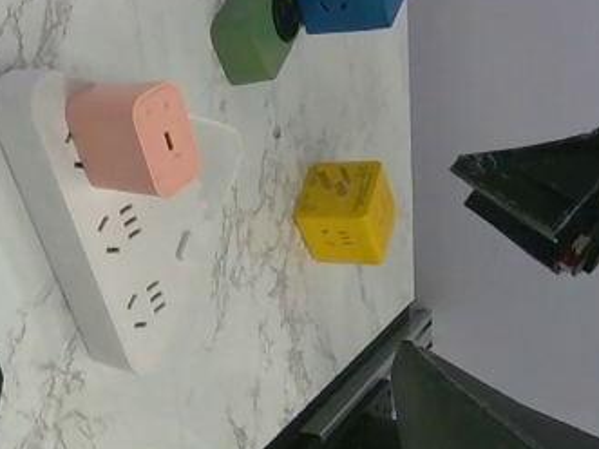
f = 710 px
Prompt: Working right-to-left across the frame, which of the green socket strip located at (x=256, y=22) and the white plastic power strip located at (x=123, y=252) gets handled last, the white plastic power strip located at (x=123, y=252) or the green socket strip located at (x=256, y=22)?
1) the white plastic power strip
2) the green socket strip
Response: 1

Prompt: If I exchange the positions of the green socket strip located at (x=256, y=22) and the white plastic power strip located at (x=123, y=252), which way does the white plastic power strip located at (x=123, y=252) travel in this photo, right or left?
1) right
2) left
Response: 1

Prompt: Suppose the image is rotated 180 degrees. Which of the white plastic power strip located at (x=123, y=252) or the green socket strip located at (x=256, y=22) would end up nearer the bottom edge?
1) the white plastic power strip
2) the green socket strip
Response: 2

